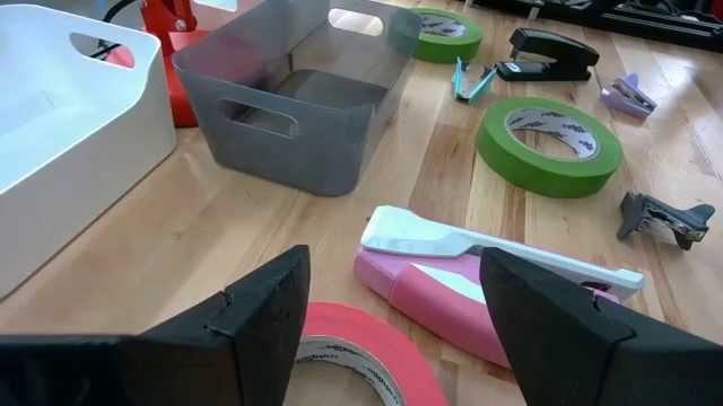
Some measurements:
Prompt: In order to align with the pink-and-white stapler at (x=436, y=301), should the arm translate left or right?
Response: Right.

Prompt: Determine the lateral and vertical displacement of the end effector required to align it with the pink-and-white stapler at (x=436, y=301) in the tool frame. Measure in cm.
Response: 2.8 centimetres to the right and 5.8 centimetres down.

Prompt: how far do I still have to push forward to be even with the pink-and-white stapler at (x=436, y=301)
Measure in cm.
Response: 6.7 centimetres.

